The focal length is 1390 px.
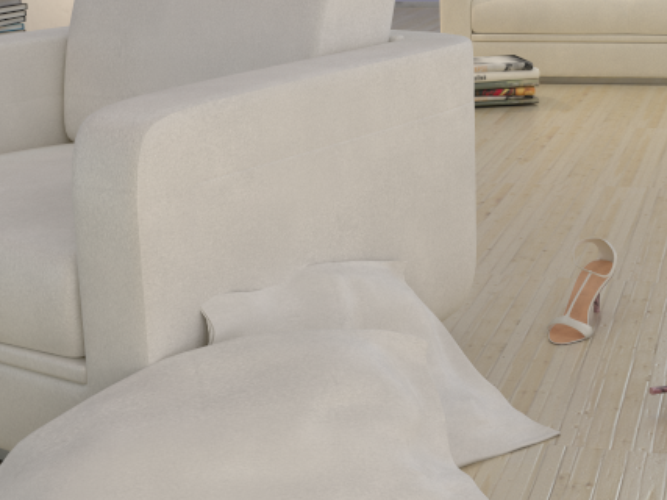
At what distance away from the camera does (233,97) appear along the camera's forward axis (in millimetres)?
1940

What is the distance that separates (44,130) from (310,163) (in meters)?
0.80

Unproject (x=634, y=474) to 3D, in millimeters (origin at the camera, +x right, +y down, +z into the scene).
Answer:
(445, 331, 2028)

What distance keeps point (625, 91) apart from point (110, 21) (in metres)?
3.22

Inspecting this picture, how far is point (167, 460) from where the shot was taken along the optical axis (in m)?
1.74

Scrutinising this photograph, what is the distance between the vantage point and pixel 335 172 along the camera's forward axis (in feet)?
7.03

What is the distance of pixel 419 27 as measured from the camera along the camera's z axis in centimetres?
779

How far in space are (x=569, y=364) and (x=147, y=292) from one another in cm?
93

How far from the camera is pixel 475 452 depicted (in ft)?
6.86

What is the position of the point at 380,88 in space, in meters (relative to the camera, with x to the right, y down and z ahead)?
(0.08, -0.26, 2.21)

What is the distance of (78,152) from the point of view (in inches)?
73.7

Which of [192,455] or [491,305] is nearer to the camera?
[192,455]

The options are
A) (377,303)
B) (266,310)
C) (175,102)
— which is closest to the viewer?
(175,102)

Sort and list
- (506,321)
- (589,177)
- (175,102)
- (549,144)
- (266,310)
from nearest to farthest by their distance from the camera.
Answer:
(175,102) → (266,310) → (506,321) → (589,177) → (549,144)

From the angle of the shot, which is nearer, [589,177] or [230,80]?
[230,80]

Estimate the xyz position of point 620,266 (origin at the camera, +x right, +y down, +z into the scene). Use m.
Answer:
(0.64, 0.04, 3.07)

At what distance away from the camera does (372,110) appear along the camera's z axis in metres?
2.20

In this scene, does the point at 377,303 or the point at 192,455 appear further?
the point at 377,303

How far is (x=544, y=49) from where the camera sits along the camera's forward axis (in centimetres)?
560

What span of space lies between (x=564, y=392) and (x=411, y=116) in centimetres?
54

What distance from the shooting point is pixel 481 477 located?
2041mm

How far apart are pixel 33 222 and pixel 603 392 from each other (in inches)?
38.7

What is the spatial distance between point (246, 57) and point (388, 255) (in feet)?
1.41
